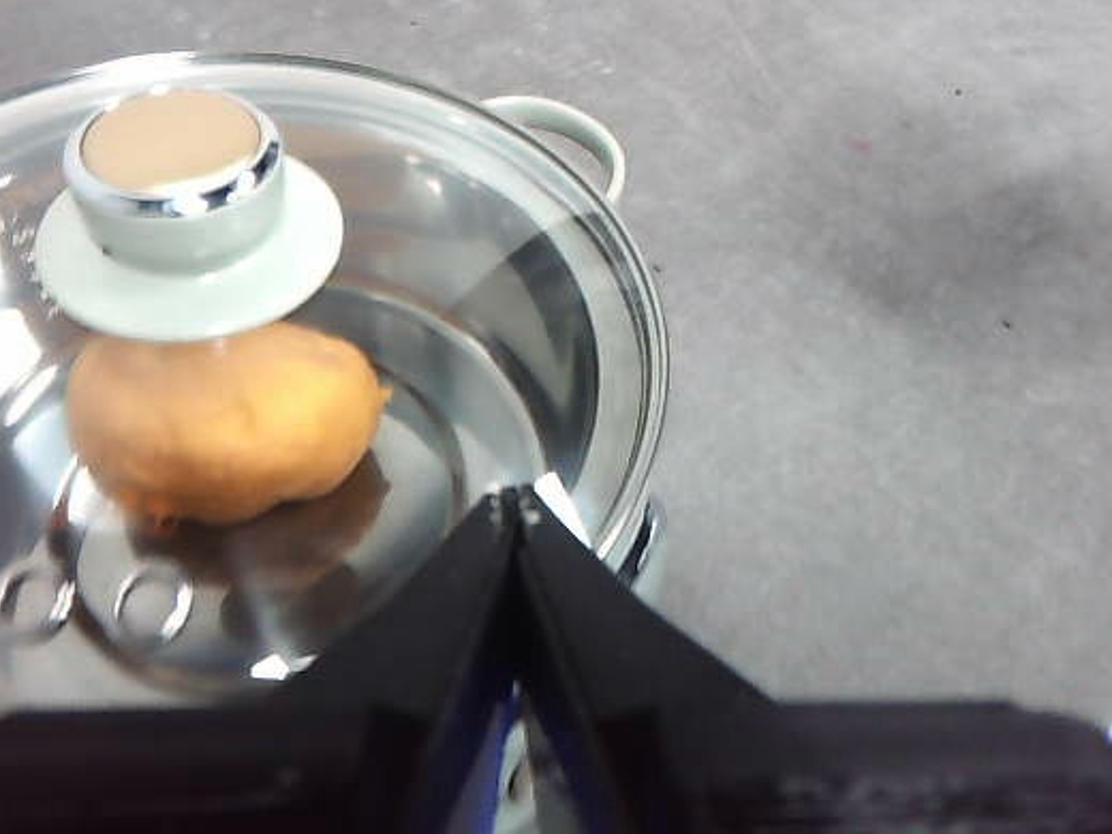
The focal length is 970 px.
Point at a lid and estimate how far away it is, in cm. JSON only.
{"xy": [65, 625], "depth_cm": 28.3}
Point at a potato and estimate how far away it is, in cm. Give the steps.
Location: (219, 428)
Endpoints: (71, 437), (378, 412)
Size in pixels = √((378 − 71)² + (437 − 412)²) = 308 px
Actual size ≈ 8.5 cm
Depth = focal length × actual size ÷ size in pixels = 970 × 8.5 ÷ 308 = 26.8 cm
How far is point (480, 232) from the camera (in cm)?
32.8
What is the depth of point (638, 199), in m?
0.493
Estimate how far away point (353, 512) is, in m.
0.324
